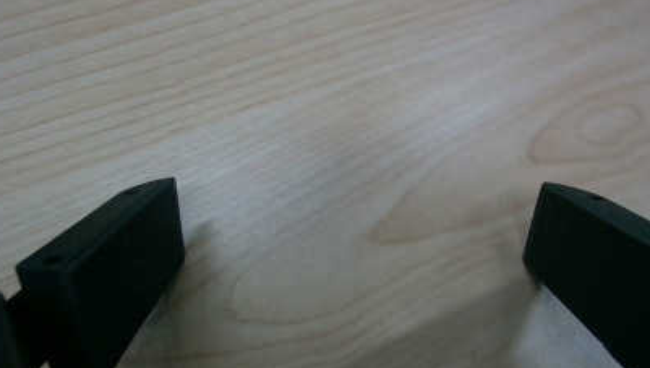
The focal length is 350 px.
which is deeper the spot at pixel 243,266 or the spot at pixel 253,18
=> spot at pixel 253,18
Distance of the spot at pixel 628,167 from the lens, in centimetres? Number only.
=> 11.0
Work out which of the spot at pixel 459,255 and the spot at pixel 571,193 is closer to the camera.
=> spot at pixel 571,193
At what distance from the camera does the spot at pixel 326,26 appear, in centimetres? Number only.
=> 13.3
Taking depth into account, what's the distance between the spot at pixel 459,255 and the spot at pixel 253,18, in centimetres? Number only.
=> 11.1
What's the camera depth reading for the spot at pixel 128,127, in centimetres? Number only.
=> 11.3
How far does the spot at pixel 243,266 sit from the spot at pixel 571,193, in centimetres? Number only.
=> 8.0
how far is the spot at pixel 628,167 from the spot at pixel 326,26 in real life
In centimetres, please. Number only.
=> 11.1
